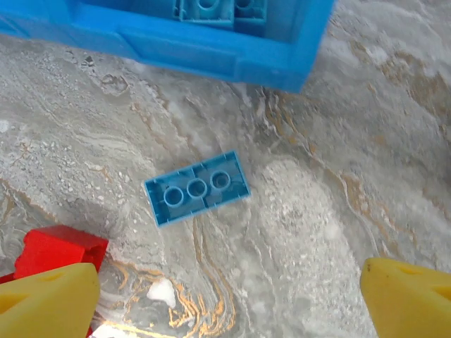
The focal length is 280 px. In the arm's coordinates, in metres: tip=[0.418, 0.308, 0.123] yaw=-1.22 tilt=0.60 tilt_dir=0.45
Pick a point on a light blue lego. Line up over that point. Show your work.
Light blue lego: pixel (180, 193)
Where the gripper would land: (238, 242)
Gap right in the image ≈ -0.039 m
Gap up in the image ≈ 0.034 m
Image right, in the arm's axes = (cos(yaw), sin(yaw)) = (cos(-1.22), sin(-1.22)) = (0.344, -0.939)
Image up, in the arm's axes = (-sin(yaw), cos(yaw)) = (0.939, 0.344)
Move = gap right × image right + gap up × image up = -0.039 × (0.344, -0.939) + 0.034 × (0.939, 0.344) = (0.019, 0.048) m
Goal = tip + move = (0.418, 0.308) + (0.019, 0.048) = (0.437, 0.356) m
Distance to move = √(0.019² + 0.048²) = 0.052 m
Already lined up (within 0.02 m)? 0.052 ≥ 0.02, so no
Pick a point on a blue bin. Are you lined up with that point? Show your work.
Blue bin: pixel (152, 32)
Where the gripper would land: (238, 242)
Gap right in the image ≈ -0.045 m
Gap up in the image ≈ 0.123 m
Image right, in the arm's axes = (cos(yaw), sin(yaw)) = (cos(-1.22), sin(-1.22)) = (0.344, -0.939)
Image up, in the arm's axes = (-sin(yaw), cos(yaw)) = (0.939, 0.344)
Move = gap right × image right + gap up × image up = -0.045 × (0.344, -0.939) + 0.123 × (0.939, 0.344) = (0.100, 0.085) m
Goal = tip + move = (0.418, 0.308) + (0.100, 0.085) = (0.518, 0.393) m
Distance to move = √(0.100² + 0.085²) = 0.131 m
Lined up (within 0.02 m)? 0.131 ≥ 0.02, so no
